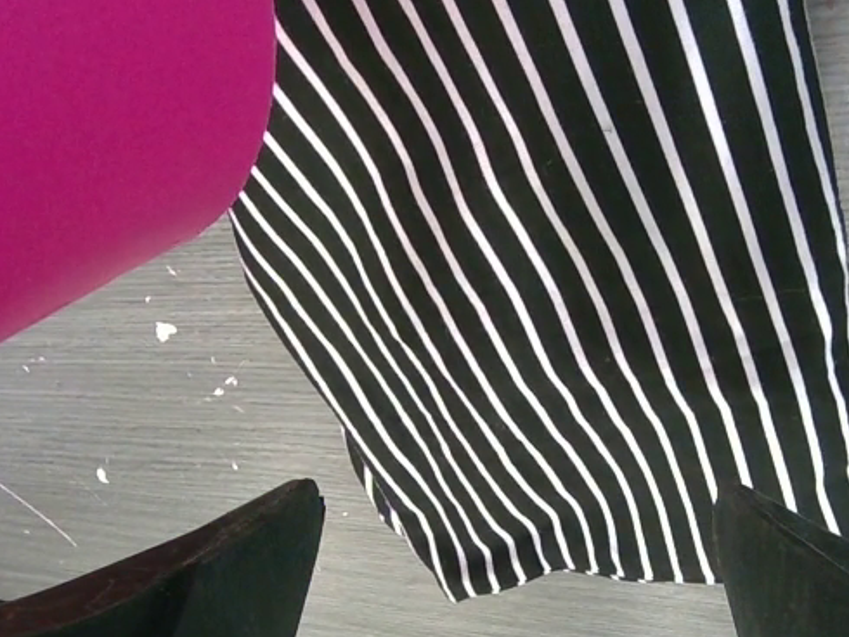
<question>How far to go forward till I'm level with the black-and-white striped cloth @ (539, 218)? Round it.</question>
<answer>0.05 meters along the approach axis.</answer>
